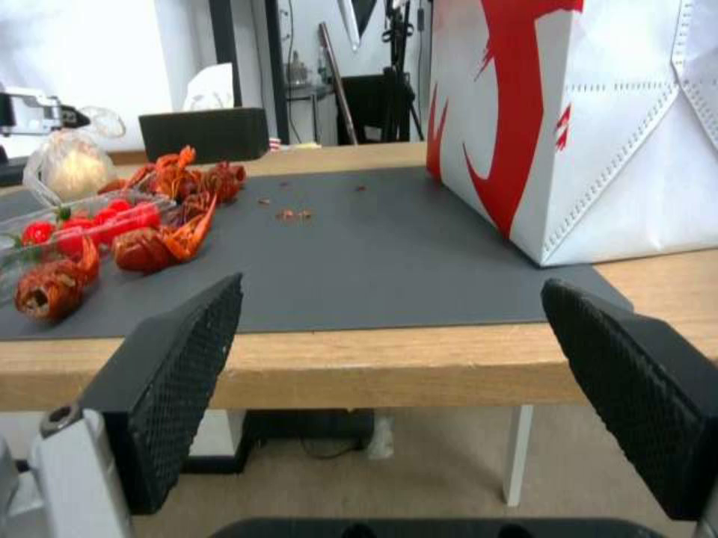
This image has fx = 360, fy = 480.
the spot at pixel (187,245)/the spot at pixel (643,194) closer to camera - the spot at pixel (643,194)
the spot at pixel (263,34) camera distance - 1281 millimeters
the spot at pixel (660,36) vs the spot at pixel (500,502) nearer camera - the spot at pixel (660,36)
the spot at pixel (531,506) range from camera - 1017 millimeters
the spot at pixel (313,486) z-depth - 1107 millimeters
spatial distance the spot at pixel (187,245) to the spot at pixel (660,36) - 384 millimeters
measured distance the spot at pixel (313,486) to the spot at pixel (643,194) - 1061 millimeters
